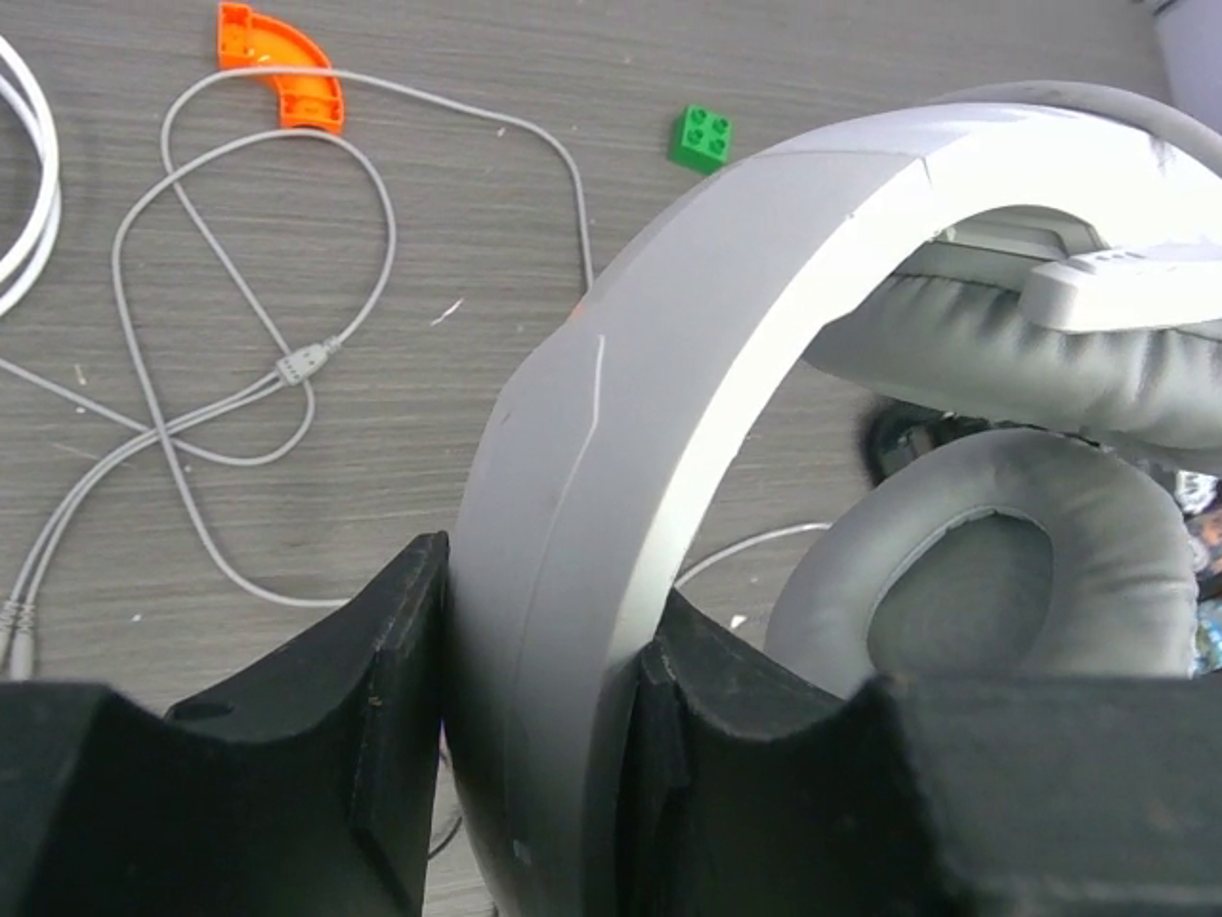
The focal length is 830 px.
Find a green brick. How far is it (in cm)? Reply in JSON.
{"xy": [701, 132], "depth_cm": 52.1}
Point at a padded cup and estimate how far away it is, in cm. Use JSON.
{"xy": [1028, 476], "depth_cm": 17.6}
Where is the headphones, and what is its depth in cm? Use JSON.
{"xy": [999, 258], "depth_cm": 12.4}
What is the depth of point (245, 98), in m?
0.45
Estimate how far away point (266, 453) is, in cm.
41.3
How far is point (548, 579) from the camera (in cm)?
9.7
